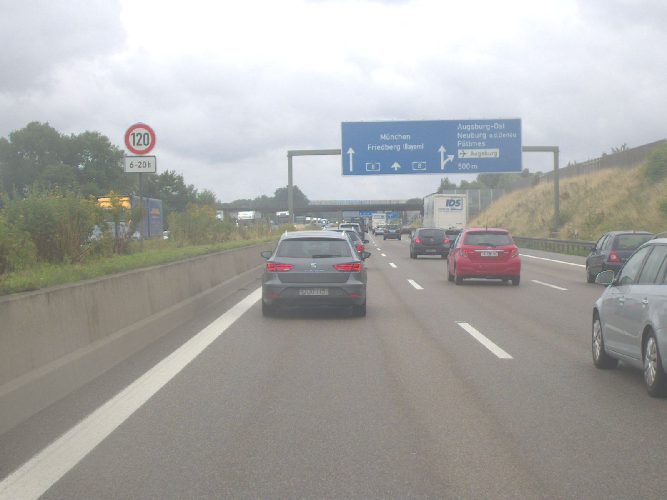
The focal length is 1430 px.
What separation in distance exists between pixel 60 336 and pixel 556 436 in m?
4.47

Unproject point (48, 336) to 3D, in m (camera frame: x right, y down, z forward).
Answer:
(-2.36, 0.71, 11.85)

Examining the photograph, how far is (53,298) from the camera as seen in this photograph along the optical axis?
12.4 metres

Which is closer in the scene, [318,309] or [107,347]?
[107,347]

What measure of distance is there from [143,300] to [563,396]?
632 cm

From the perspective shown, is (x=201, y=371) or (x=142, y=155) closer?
(x=201, y=371)

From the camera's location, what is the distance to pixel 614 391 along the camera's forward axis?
13.3 metres

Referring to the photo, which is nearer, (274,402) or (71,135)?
(274,402)

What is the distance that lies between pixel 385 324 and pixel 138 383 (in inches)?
334

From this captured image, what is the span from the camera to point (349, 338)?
18902 mm

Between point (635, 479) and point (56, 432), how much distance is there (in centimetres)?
422

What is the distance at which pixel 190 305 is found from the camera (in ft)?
70.3

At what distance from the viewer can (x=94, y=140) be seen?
33452 mm

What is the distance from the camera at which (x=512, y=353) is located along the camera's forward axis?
17.0 metres

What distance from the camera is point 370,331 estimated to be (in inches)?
817

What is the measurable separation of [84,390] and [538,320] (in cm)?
1175

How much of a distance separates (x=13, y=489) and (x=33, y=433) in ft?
7.13

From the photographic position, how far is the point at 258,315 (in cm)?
2369

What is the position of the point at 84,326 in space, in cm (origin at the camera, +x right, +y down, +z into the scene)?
(-233, 72, 1341)

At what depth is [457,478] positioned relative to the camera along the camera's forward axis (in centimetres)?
872

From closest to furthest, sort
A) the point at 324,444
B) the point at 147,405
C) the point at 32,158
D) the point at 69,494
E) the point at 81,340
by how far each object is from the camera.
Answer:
1. the point at 69,494
2. the point at 324,444
3. the point at 147,405
4. the point at 81,340
5. the point at 32,158

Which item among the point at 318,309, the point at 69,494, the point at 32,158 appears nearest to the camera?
the point at 69,494

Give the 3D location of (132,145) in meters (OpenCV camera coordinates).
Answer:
(-4.73, -2.44, 33.64)
